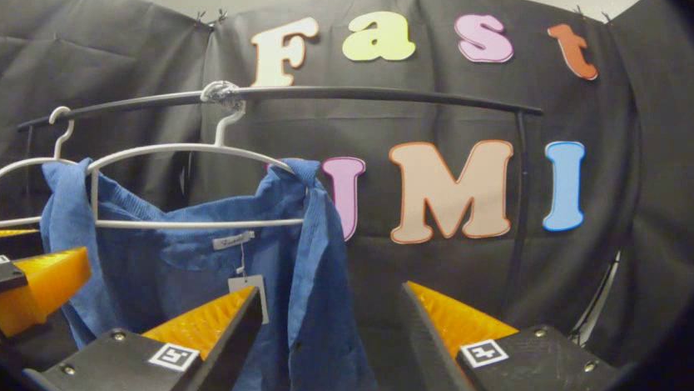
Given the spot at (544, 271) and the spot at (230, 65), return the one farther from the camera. The spot at (230, 65) is farther.
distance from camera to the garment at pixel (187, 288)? Maybe 262 millimetres.
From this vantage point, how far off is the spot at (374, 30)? It's roughly 730 millimetres from the lens.
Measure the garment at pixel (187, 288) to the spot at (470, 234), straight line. My estimate is 676 millimetres.
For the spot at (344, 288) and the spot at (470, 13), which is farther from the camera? The spot at (470, 13) sits farther back.
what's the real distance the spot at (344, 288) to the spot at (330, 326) About 84 millimetres, straight-line.
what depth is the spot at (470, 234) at Roughly 676 millimetres.
